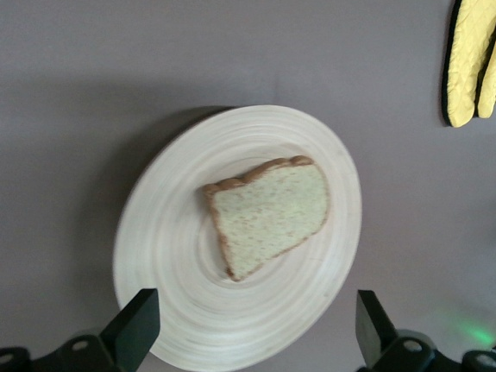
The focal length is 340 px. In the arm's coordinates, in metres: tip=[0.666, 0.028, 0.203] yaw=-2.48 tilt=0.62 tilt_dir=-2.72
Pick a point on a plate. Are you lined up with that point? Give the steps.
Plate: pixel (172, 231)
Where the gripper would land if lowered vertically: (156, 216)
Gap right in the picture: about 0.016 m
Gap up in the picture: about -0.020 m
Picture right, in the arm's axes = (cos(yaw), sin(yaw)) = (cos(-2.48), sin(-2.48)) = (-0.789, -0.614)
Picture up, in the arm's axes = (-sin(yaw), cos(yaw)) = (0.614, -0.789)
Move = gap right * picture right + gap up * picture up = 0.016 * (-0.789, -0.614) + (-0.020) * (0.614, -0.789) = (-0.025, 0.006) m
New position = tip + move = (0.666, 0.028) + (-0.025, 0.006) = (0.641, 0.034) m
Length of the move = sqrt((-0.025)^2 + 0.006^2) = 0.026 m
Lined up (within 0.02 m)? 0.026 >= 0.02, so no
